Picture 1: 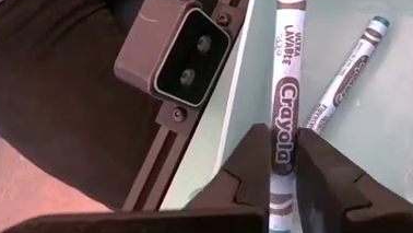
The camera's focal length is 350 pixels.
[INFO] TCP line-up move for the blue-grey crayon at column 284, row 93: Left: 1mm, up: 16mm
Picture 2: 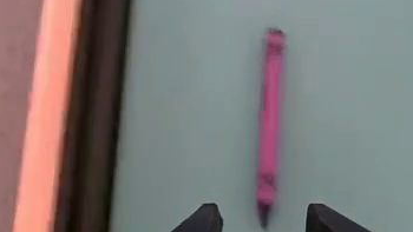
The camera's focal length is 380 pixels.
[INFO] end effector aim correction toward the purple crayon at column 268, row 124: Right: 8mm, up: 9mm
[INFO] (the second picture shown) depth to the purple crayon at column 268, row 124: 177mm
